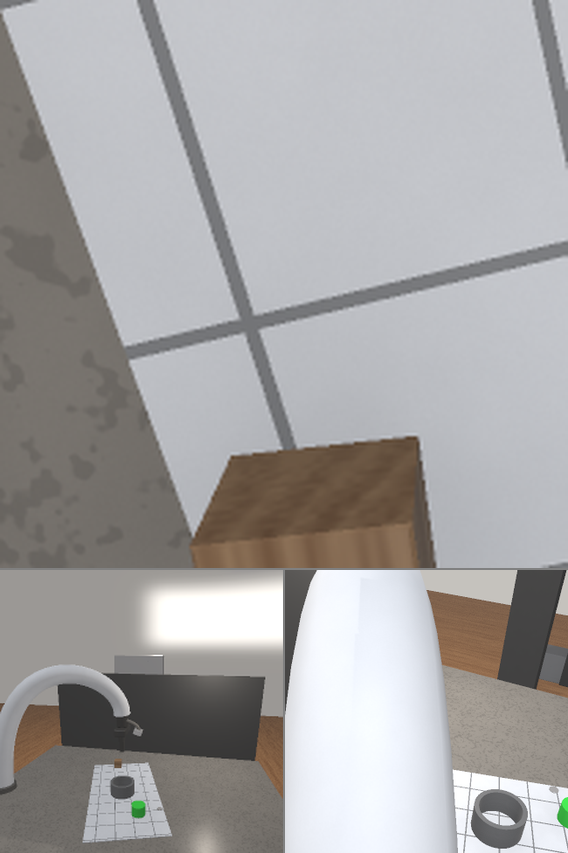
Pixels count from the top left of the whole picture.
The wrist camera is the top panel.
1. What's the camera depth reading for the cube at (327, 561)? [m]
I'd estimate 0.156 meters.
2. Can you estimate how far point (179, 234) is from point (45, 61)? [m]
0.033 meters or so.
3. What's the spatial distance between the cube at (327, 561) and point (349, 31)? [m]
Roughly 0.081 meters in a straight line.
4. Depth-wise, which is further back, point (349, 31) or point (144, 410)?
Point (144, 410), it's more distant.
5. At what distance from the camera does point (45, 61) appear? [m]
About 0.176 meters.
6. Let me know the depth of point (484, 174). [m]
0.170 meters, roughly.
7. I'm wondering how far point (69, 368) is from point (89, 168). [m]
About 0.036 meters, straight-line.
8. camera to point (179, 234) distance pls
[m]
Roughly 0.180 meters from the viewpoint.
